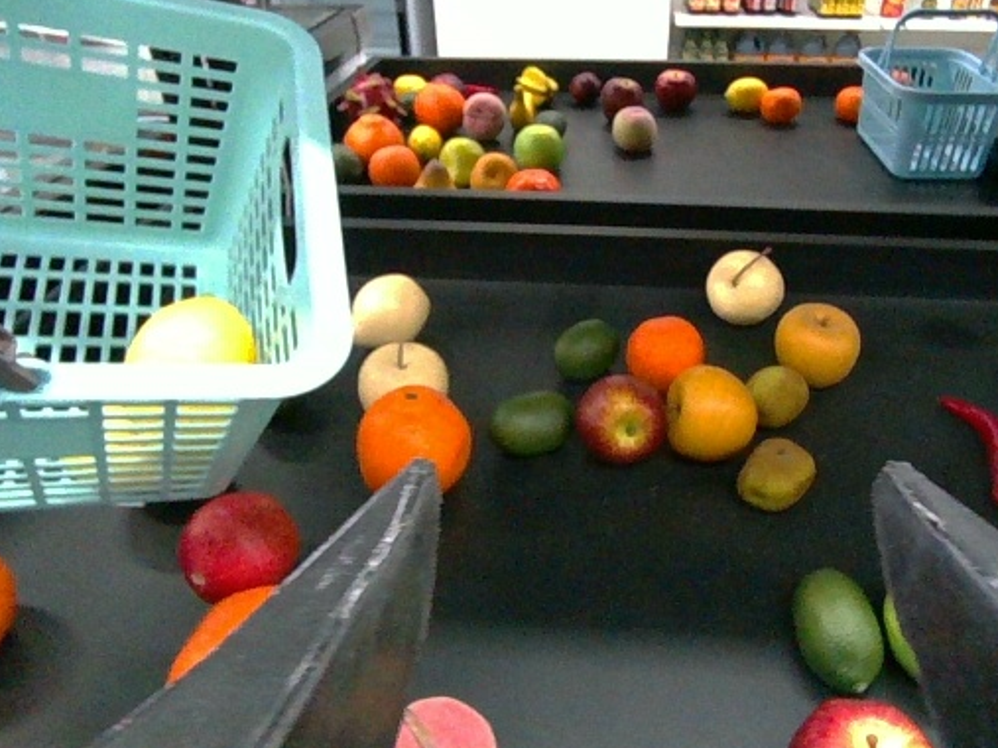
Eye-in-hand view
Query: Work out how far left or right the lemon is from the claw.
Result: left by 22.8 centimetres
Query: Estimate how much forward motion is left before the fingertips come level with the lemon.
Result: 29.3 centimetres
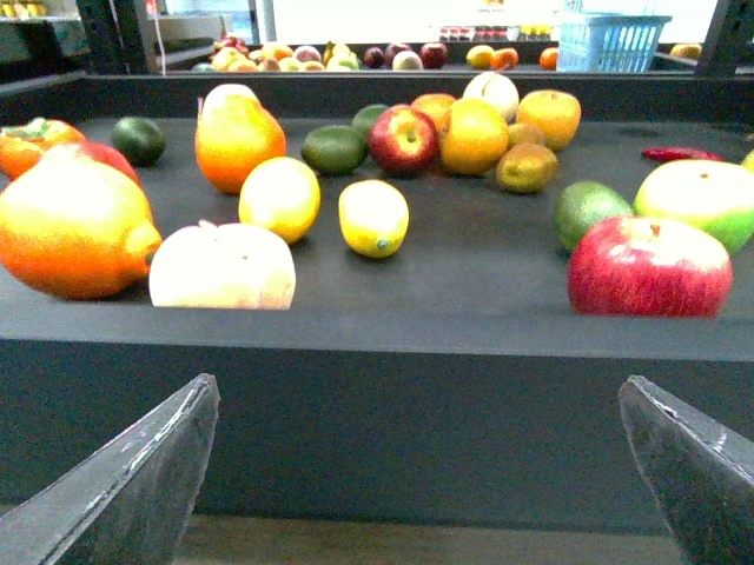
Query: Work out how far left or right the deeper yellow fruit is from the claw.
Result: left by 8.7 centimetres
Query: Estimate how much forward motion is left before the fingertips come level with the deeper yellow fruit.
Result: 28.5 centimetres
